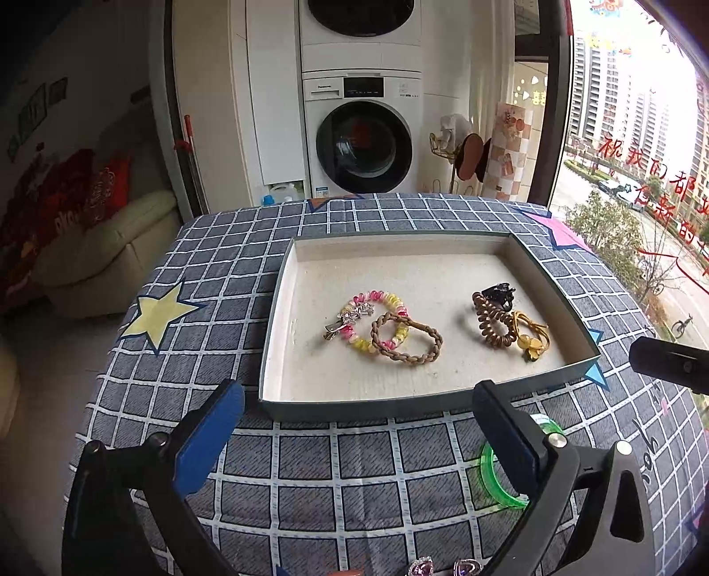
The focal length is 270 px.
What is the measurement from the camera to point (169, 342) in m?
0.241

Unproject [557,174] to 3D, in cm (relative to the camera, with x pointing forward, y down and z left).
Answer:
(90.9, -59.3, -92.2)

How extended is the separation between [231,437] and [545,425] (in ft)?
0.794

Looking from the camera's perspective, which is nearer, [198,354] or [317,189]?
[198,354]

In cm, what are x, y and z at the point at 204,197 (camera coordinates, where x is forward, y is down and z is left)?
(96.0, -44.5, 64.1)

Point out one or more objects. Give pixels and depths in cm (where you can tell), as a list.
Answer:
- window [642,155]
- shallow white-lined tray [425,401]: 16.9 cm
- brown braided tie [408,339]
- silver hair clip [349,317]: 24.6 cm
- yellow flower tie [531,336]
- washing machine [364,137]: 112.6 cm

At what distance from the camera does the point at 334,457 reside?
0.546 ft

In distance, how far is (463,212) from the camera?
43.9 cm

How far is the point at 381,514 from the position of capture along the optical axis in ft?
0.446

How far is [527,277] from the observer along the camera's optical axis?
0.949 feet

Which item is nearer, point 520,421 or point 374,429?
point 520,421

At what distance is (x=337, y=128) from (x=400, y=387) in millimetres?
1302

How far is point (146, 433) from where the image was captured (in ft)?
0.542

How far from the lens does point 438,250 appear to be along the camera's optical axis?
1.089 feet

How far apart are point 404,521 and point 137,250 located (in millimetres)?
1151

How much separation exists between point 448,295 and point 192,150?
3.586ft

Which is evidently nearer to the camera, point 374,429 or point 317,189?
point 374,429

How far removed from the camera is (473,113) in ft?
3.610
